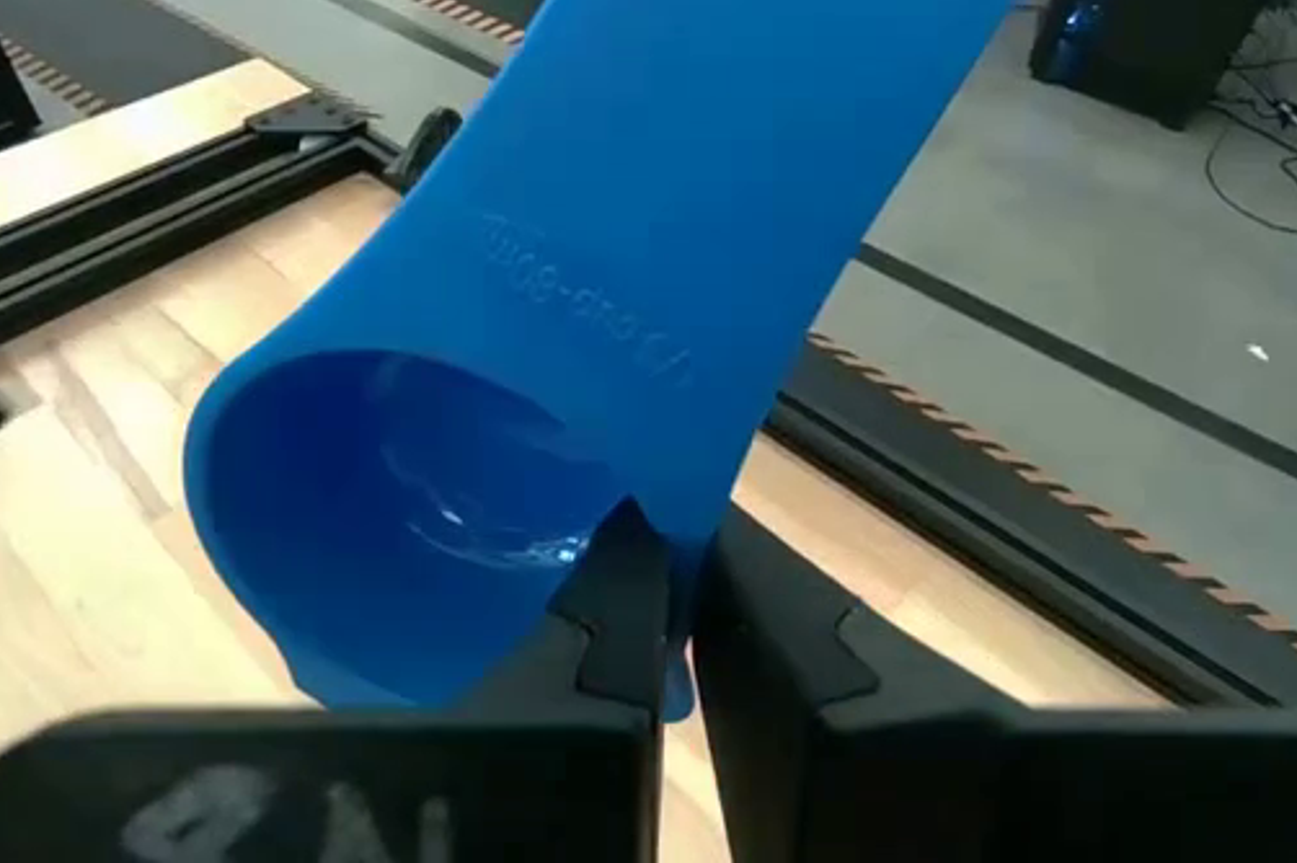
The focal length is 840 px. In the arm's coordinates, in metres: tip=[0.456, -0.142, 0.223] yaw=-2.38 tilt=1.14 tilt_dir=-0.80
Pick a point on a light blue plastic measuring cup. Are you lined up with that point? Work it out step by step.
Light blue plastic measuring cup: pixel (523, 370)
Spot straight below the gripper: (684, 538)
Gap right in the image: about -0.018 m
Gap up in the image: about 0.004 m
Image right, in the arm's axes = (cos(yaw), sin(yaw)) = (cos(-2.38), sin(-2.38)) = (-0.724, -0.690)
Image up, in the arm's axes = (-sin(yaw), cos(yaw)) = (0.690, -0.724)
Move = gap right * image right + gap up * image up = -0.018 * (-0.724, -0.690) + 0.004 * (0.690, -0.724) = (0.016, 0.010) m
Target = tip + move = (0.456, -0.142) + (0.016, 0.010) = (0.472, -0.132) m
Distance to move = sqrt(0.016^2 + 0.010^2) = 0.019 m
Lined up (within 0.02 m)? 0.019 < 0.02, so yes
